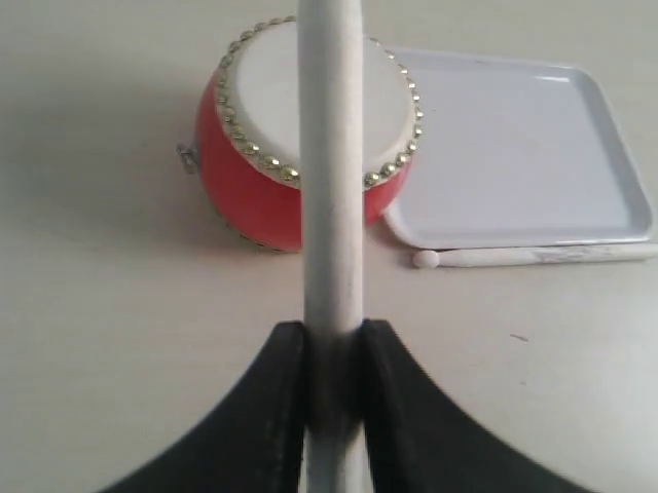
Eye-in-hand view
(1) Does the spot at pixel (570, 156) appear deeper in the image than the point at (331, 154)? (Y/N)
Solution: Y
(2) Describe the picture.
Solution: A dark gripper holds a long whitish stick in front of a small red drum with a white top, a white tray and a drumstick on a pale surface.
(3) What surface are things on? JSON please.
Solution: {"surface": "plain, pale beige tabletop-like surface"}
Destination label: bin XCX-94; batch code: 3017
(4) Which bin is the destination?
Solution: Bin XCX-94
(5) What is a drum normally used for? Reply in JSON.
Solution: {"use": "making music by striking it"}
